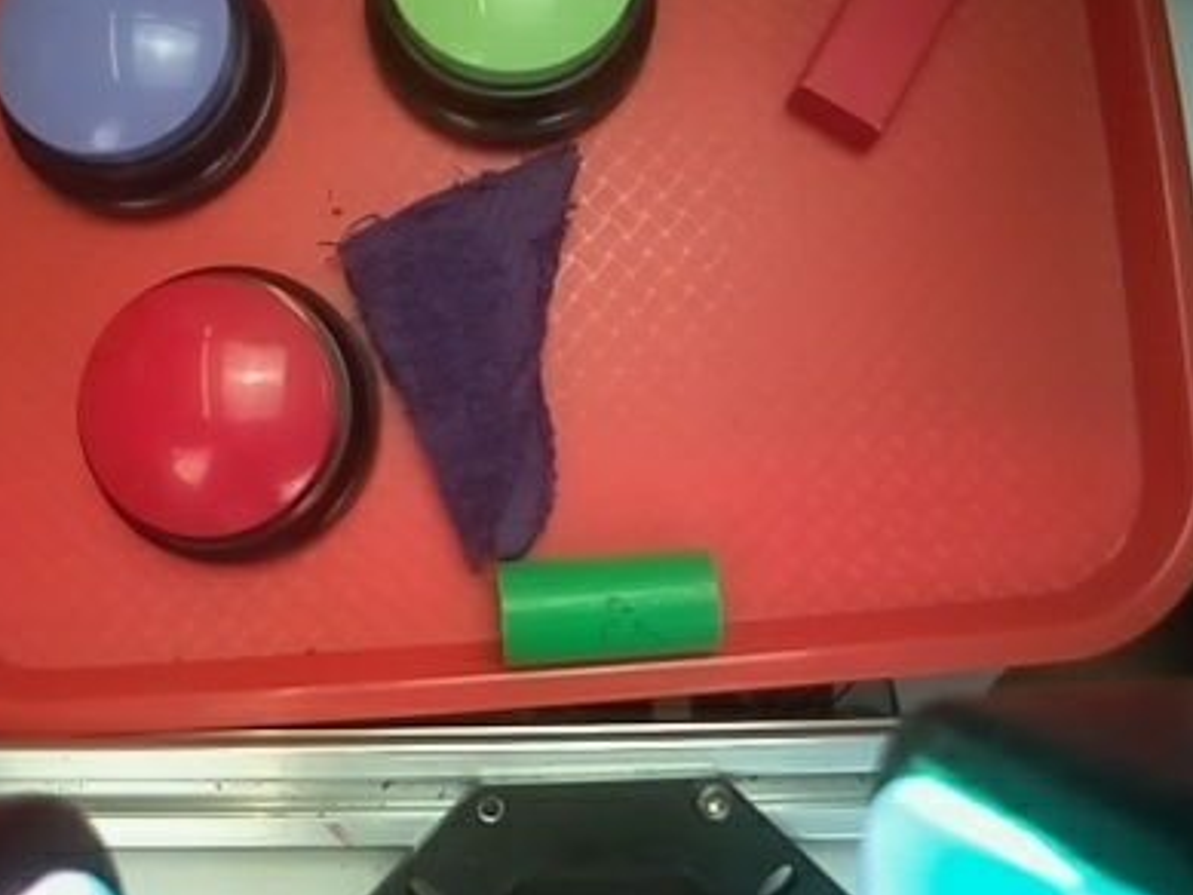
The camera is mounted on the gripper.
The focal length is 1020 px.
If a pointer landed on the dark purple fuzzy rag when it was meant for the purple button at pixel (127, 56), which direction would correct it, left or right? left
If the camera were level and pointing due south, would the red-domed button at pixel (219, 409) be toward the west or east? east
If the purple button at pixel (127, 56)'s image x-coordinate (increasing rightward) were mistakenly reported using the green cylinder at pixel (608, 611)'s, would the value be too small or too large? too large
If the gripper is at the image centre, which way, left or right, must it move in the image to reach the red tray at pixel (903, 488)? right
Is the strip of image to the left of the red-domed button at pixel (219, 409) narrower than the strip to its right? yes
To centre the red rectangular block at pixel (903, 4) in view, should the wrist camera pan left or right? right
